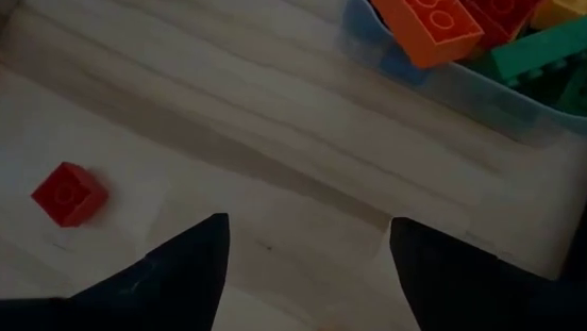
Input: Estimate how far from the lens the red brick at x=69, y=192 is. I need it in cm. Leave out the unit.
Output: 22.3
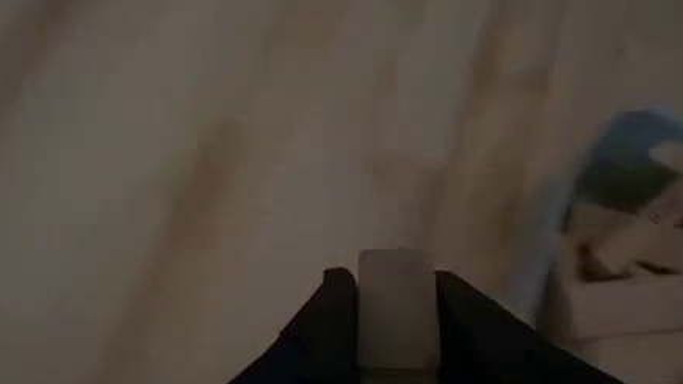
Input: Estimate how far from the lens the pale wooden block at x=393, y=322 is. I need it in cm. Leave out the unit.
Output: 8.7
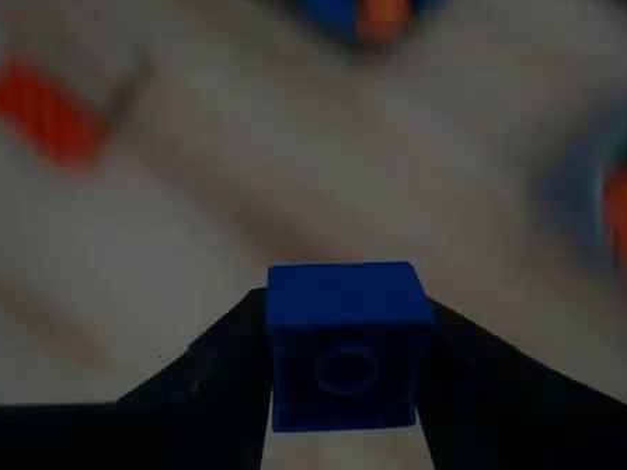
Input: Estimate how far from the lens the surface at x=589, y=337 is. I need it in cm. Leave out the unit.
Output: 30.2
